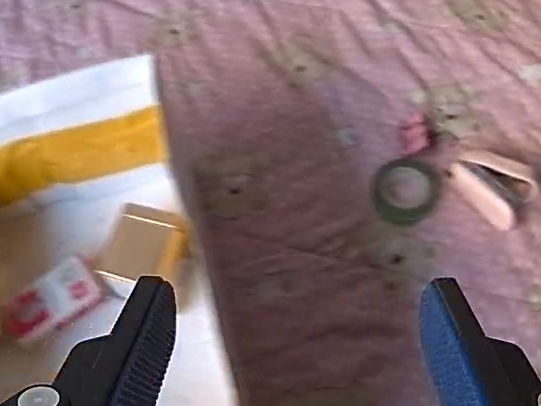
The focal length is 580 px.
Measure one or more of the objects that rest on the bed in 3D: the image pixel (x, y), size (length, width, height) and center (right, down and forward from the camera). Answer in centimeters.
- pink stapler: [496, 185]; [5.9, 4.6, 2.1]; [15.2, -1.0, 37.7] cm

